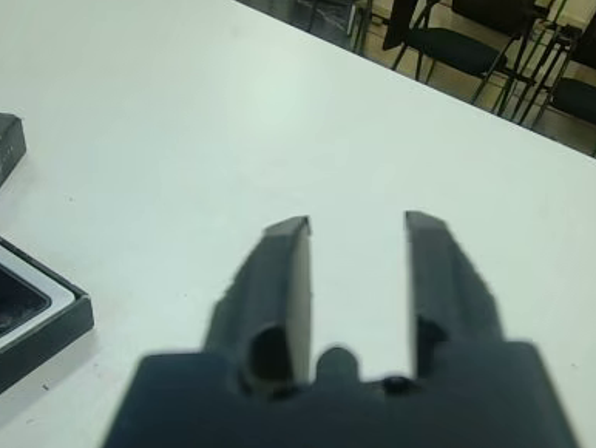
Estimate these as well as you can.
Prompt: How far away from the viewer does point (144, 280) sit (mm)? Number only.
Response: 264

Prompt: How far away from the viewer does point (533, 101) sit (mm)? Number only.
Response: 2308

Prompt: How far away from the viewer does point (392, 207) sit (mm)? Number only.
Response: 375

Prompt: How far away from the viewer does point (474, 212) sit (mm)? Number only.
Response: 396

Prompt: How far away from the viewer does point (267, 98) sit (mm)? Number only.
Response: 500

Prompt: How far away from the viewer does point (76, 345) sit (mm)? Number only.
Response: 225

